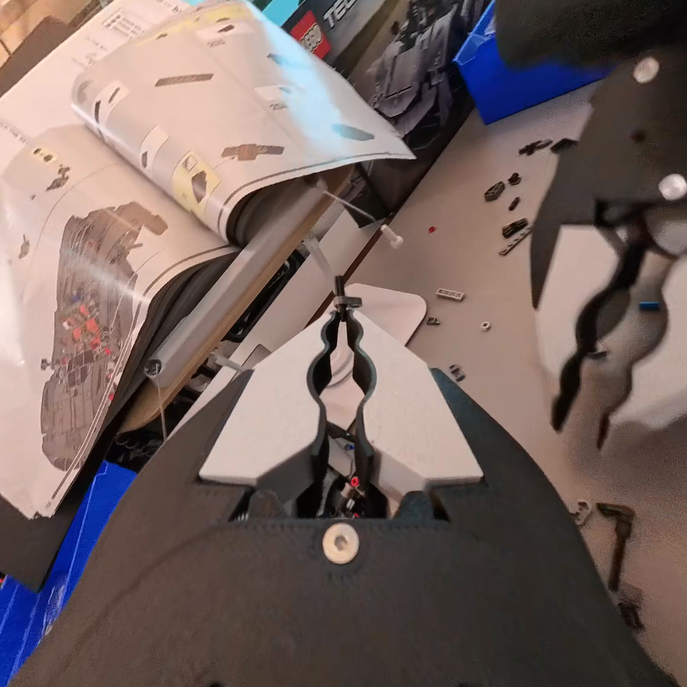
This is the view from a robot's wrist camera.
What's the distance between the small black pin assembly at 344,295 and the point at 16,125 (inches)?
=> 14.3 inches
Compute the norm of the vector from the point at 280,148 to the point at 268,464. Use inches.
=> 8.8 inches
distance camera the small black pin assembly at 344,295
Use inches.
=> 5.6 inches
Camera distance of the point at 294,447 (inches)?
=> 2.7 inches
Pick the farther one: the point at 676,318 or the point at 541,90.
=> The point at 541,90
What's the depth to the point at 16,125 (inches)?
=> 10.3 inches
